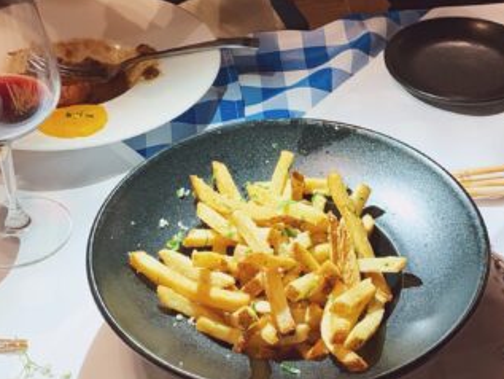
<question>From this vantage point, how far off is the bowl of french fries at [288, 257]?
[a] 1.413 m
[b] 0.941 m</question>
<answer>[b]</answer>
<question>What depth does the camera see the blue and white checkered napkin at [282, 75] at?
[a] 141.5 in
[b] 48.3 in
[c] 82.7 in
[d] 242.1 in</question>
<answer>[b]</answer>
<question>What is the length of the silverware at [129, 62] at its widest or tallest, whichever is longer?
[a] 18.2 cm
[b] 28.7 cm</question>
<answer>[a]</answer>
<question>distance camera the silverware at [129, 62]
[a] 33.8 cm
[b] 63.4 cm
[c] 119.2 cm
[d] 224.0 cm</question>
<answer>[c]</answer>
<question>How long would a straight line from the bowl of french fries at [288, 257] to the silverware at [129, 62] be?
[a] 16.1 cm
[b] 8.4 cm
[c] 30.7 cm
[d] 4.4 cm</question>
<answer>[c]</answer>
